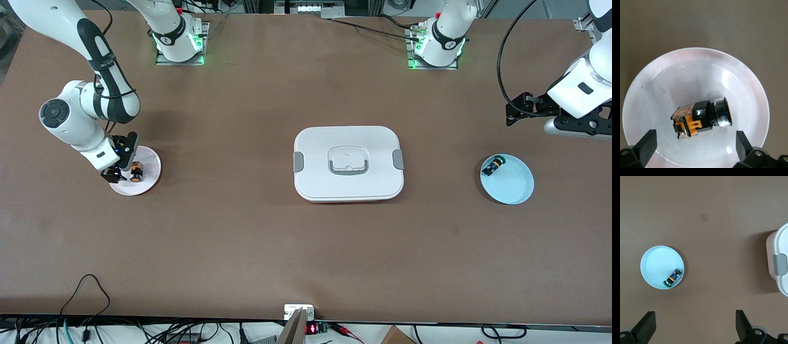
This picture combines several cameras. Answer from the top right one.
[INFO] viewer distance to the point at column 767, row 73: 18 cm.
[INFO] 3D distance between the point at column 746, row 88 and the switch at column 700, row 118: 7 cm.
[INFO] estimated depth of the point at column 746, row 88: 18 cm.
[INFO] depth of the switch at column 700, row 118: 15 cm.
[INFO] the point at column 767, row 73–the point at column 661, row 159 distance: 19 cm.
[INFO] depth of the point at column 732, row 5: 17 cm.
[INFO] d(the point at column 679, row 144, the point at column 631, row 48): 15 cm.
